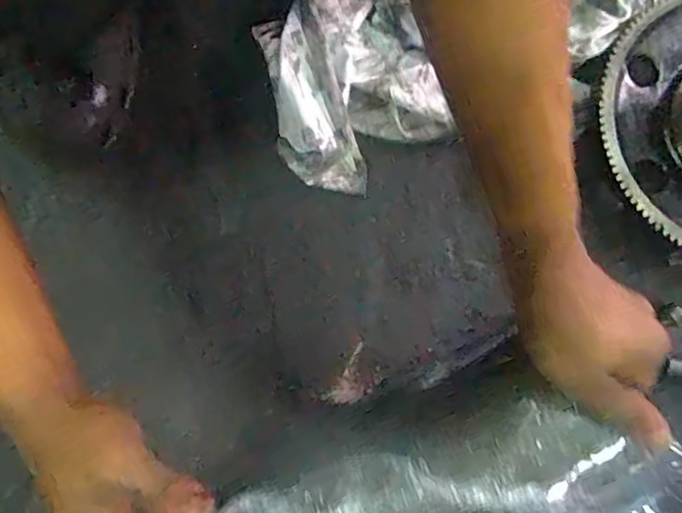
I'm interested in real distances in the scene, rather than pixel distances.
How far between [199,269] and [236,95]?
0.537 ft

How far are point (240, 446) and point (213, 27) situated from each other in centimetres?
36.7

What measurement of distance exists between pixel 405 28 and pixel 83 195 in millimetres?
323

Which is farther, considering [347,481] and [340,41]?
[340,41]

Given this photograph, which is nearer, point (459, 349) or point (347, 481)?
point (347, 481)

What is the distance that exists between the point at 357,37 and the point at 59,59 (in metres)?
0.26

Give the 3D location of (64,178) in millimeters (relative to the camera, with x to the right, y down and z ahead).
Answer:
(-231, -66, 525)

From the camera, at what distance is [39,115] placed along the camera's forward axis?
0.52m

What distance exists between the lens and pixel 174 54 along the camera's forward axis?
1.805 feet

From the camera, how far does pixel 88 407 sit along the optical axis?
0.31 metres

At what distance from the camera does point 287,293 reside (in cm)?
56.8

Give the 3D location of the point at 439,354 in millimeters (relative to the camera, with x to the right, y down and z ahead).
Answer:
(88, 86, 541)

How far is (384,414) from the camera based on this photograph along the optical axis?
53.7cm

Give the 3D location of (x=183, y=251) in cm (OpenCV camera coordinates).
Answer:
(-14.0, -0.5, 55.6)

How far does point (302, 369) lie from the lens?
0.55m

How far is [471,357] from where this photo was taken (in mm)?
532

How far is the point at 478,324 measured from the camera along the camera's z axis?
533mm

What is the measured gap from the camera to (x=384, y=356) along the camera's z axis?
551 mm

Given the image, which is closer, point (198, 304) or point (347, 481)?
point (347, 481)

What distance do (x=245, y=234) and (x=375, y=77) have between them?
0.618ft

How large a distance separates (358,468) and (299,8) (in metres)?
0.41
